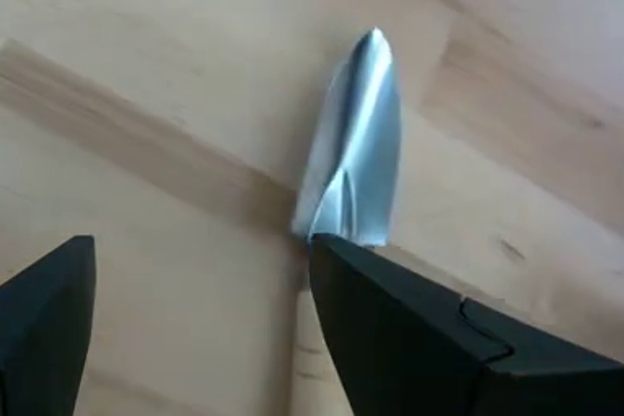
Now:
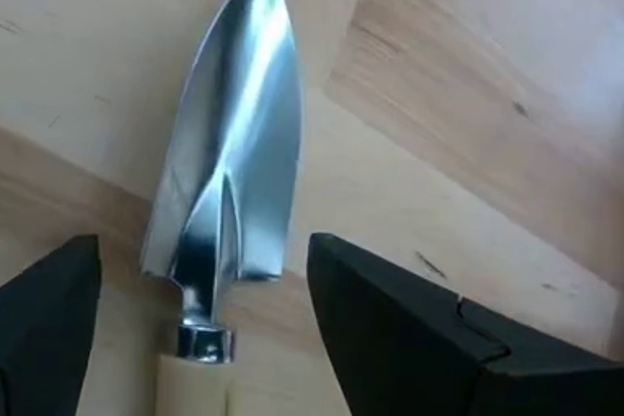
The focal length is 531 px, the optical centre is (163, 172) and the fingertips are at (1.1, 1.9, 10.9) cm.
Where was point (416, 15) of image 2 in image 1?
[497, 51]
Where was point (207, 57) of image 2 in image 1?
[331, 90]
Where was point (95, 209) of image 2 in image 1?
[255, 193]
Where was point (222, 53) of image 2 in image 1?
[342, 86]
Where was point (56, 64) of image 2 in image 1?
[228, 95]
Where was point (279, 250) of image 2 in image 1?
[386, 227]
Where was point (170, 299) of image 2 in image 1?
[304, 257]
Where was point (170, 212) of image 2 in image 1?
[309, 198]
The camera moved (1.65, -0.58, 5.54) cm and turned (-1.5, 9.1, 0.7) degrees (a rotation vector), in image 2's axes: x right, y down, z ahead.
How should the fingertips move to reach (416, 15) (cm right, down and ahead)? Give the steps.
Same point in image 1: (497, 51)
Lens distortion: small, but the point shifts too little to triangulate reliably
Depth by eye ~ 14.8 cm
Right of the camera = (x - centre x) * depth / focal length = (416 - 163) * 14.8 / 531 = 7.1 cm
Down from the camera = (y - centre y) * depth / focal length = (15 - 172) * 14.8 / 531 = -4.4 cm
Offset = (right, down, depth) - fingertips = (7.1, -4.4, 14.8) - (1.1, 1.9, 10.9) = (6.0, -6.3, 3.9) cm
Between the fingers? no
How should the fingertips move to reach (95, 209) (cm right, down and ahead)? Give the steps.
Same point in image 1: (255, 193)
Lens distortion: small
With the camera's turn undone = (255, 193) rotated by (1.5, -9.1, -0.7) degrees = (170, 178)
Disparity in x = 170 - 95 = 75 px
Pixels from centre = 170 - 163 = 7 px
Depth = (focal length * move right - pixels from centre * move ahead) / disparity = (531 * 1.65 - 7 * 5.54) / 75 = (876.15 - 38.78) / 75 = 837.37 / 75 = 11.2 cm
Right of the camera = (x - centre x) * depth / focal length = (95 - 163) * 11.2 / 531 = -1.4 cm
Down from the camera = (y - centre y) * depth / focal length = (209 - 172) * 11.2 / 531 = 0.8 cm
Offset = (right, down, depth) - fingertips = (-1.4, 0.8, 11.2) - (1.1, 1.9, 10.9) = (-2.5, -1.1, 0.3) cm
Between the fingers? maybe
